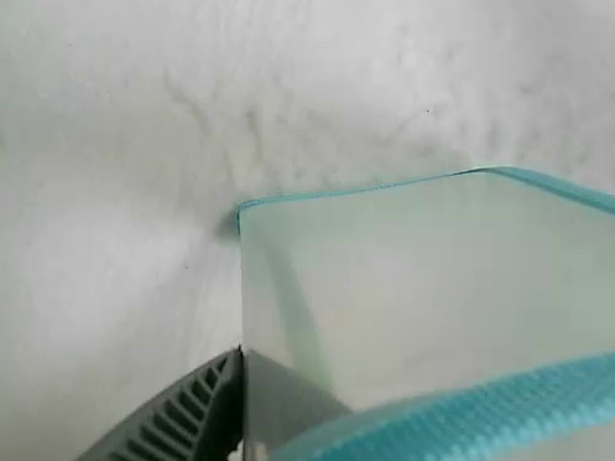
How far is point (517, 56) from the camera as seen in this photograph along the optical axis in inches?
10.47

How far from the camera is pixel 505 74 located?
266 mm

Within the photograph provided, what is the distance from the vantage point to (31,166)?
0.26 m

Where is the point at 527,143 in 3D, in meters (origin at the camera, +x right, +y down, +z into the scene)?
(0.101, -0.040, 0.267)

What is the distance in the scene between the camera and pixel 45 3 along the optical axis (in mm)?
257

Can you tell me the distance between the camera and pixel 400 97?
0.26 meters

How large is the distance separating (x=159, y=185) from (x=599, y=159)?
205mm

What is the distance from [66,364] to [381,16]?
220mm

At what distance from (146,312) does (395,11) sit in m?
0.18

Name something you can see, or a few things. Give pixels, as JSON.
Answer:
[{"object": "blue zip band", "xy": [436, 435]}, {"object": "clear pouch wall", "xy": [399, 286]}]

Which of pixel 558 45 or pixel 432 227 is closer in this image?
pixel 432 227

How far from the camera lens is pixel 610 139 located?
26.8cm

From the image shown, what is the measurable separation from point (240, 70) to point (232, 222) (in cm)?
7.1

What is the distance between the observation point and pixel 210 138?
0.26 m

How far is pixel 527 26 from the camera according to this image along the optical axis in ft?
0.87

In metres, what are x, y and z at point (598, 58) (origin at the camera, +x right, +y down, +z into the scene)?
(0.133, -0.078, 0.267)

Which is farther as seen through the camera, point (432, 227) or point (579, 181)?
point (579, 181)
